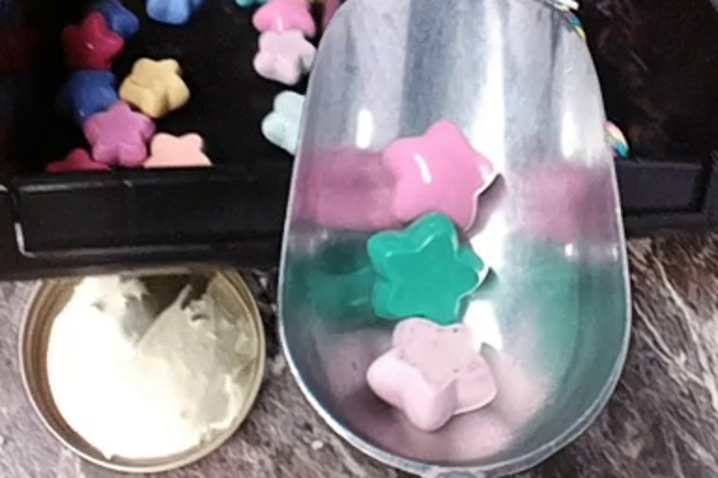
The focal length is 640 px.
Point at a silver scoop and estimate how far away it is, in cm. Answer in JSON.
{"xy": [487, 60], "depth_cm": 13.4}
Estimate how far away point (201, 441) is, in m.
0.188
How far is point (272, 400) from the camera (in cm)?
20.3
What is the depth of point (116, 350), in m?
0.193
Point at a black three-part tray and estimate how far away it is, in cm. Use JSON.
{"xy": [715, 8], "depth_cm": 21.0}
